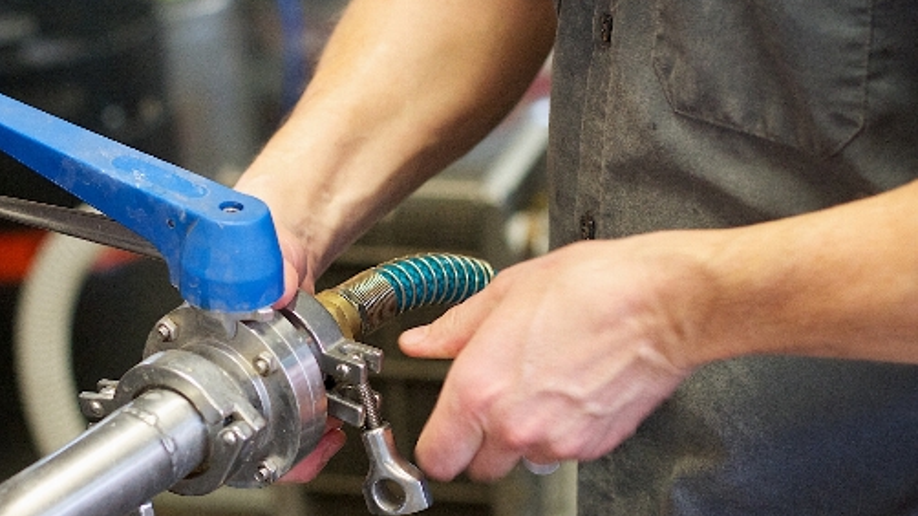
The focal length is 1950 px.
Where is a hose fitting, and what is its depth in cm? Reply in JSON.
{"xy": [403, 290], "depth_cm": 75.7}
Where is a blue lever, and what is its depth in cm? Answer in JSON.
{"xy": [145, 202], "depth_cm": 66.7}
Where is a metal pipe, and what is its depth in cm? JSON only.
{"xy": [83, 491], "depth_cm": 59.7}
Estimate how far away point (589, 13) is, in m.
0.80
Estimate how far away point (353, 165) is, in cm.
85.0
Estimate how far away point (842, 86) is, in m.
0.70
